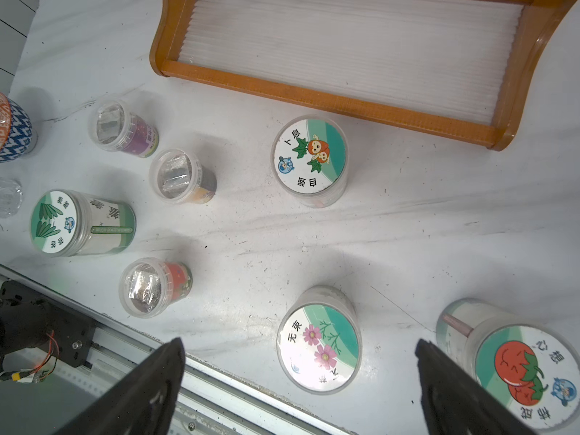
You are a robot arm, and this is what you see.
I need to move sideways to line up with the cartoon-lidded jar at (519, 358), and the move is 0.184 metres right.
For the arm to point straight at the cartoon-lidded jar at (519, 358), its up/down shift in the gripper's own frame is 0.101 metres down.
Counting only the direction the gripper points, the cartoon-lidded jar at (519, 358) is ahead of the jaw tips by 0.072 metres.
